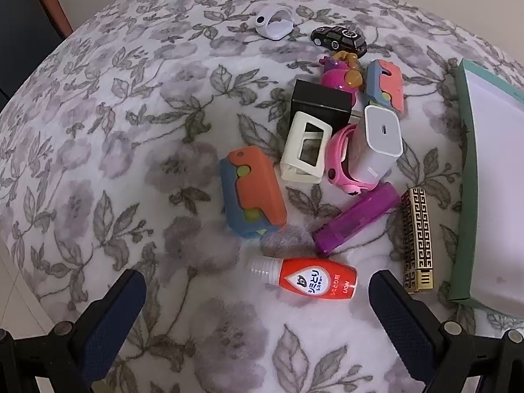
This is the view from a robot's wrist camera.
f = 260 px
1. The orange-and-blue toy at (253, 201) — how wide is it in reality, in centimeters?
4.2 cm
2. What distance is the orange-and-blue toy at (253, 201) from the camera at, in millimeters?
192 mm
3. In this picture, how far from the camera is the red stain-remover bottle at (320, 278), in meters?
0.163 m
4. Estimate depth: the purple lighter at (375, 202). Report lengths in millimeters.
190 mm
